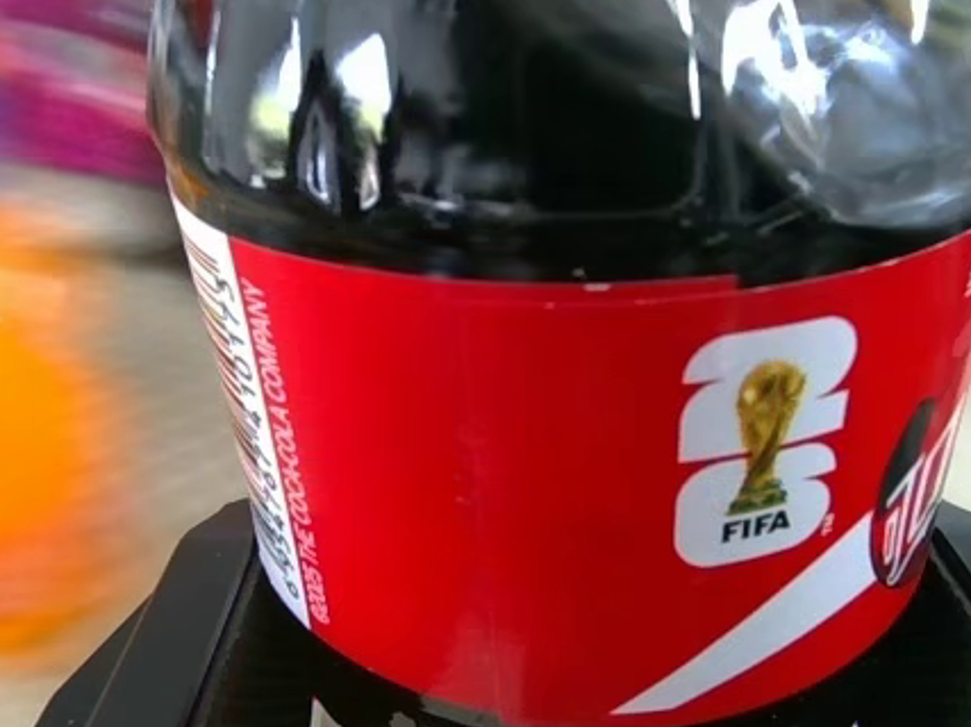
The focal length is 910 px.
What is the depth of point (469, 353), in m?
0.051
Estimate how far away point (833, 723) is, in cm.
6.9
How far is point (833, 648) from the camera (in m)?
0.063
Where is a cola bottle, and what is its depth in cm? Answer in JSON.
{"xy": [637, 582], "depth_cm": 5.6}
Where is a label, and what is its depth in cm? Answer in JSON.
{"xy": [612, 507], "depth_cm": 5.3}
